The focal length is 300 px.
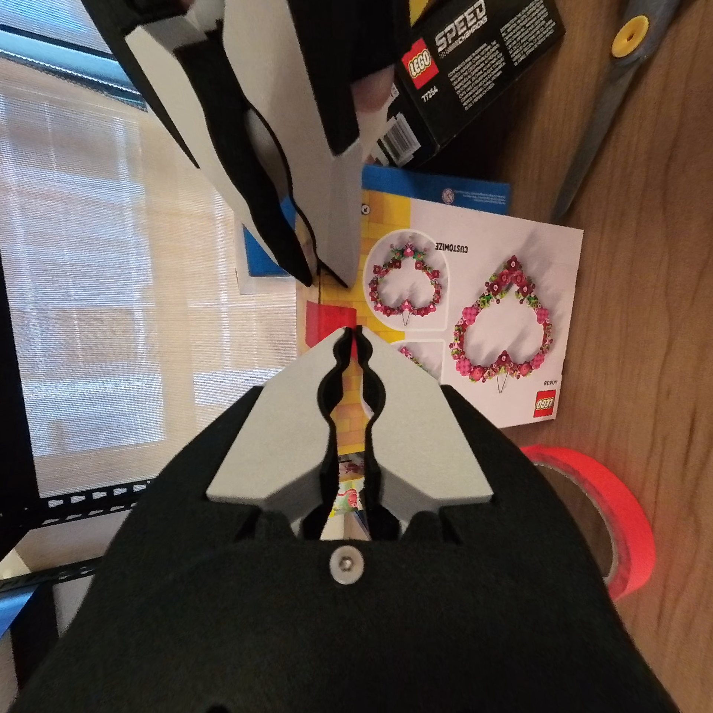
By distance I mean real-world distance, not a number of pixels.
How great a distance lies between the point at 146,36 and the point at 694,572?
33.8cm

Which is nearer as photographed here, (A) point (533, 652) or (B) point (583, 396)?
(A) point (533, 652)

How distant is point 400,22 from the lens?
0.283 feet

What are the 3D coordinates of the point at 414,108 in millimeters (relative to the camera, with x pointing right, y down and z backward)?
(36, -154, -186)

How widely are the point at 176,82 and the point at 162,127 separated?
0.599m

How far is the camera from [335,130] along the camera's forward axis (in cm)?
8.5

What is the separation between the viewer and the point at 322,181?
9.9cm

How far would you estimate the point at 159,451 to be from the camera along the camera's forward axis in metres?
0.566

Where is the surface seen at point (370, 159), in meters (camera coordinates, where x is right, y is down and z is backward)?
(0.011, -0.158, -0.240)

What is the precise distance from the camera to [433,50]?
18.3cm

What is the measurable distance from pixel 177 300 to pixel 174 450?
28.7cm

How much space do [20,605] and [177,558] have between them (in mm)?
709

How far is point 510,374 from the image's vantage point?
206mm

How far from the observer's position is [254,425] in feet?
0.269

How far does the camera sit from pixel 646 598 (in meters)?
0.184

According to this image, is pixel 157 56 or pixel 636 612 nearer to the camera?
pixel 157 56
